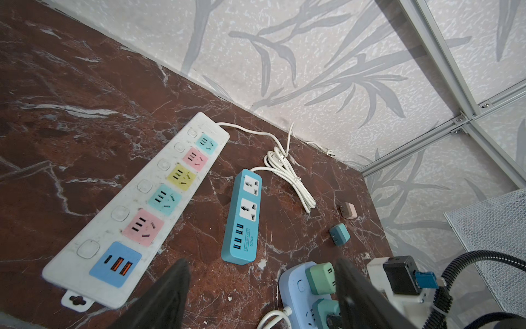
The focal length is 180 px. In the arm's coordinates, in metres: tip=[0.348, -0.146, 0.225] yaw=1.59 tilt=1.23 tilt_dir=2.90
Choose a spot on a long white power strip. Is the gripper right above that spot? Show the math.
Long white power strip: pixel (128, 205)
Going straight down, the gripper lands at: (158, 302)
Error right in the image ~ -0.071 m
Error up in the image ~ 0.090 m
Image right, in the arm's axes = (cos(yaw), sin(yaw)) = (cos(1.59), sin(1.59)) = (-0.019, 1.000)
Image up, in the arm's axes = (-sin(yaw), cos(yaw)) = (-1.000, -0.019)
Move = error right * image right + error up * image up = -0.071 * (-0.019, 1.000) + 0.090 * (-1.000, -0.019) = (-0.089, -0.073) m
Goal = tip + move = (0.348, -0.146) + (-0.089, -0.073) = (0.259, -0.219) m
Distance to move = sqrt((-0.089)**2 + (-0.073)**2) = 0.115 m
Lined up (within 0.02 m)? 0.115 >= 0.02, so no
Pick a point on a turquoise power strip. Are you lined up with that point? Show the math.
Turquoise power strip: pixel (242, 222)
Going straight down, the gripper lands at: (158, 302)
Error right in the image ~ 0.094 m
Error up in the image ~ 0.106 m
Image right, in the arm's axes = (cos(yaw), sin(yaw)) = (cos(1.59), sin(1.59)) = (-0.019, 1.000)
Image up, in the arm's axes = (-sin(yaw), cos(yaw)) = (-1.000, -0.019)
Move = error right * image right + error up * image up = 0.094 * (-0.019, 1.000) + 0.106 * (-1.000, -0.019) = (-0.108, 0.092) m
Goal = tip + move = (0.348, -0.146) + (-0.108, 0.092) = (0.240, -0.054) m
Distance to move = sqrt((-0.108)**2 + 0.092**2) = 0.142 m
Lined up (within 0.02 m)? 0.142 >= 0.02, so no
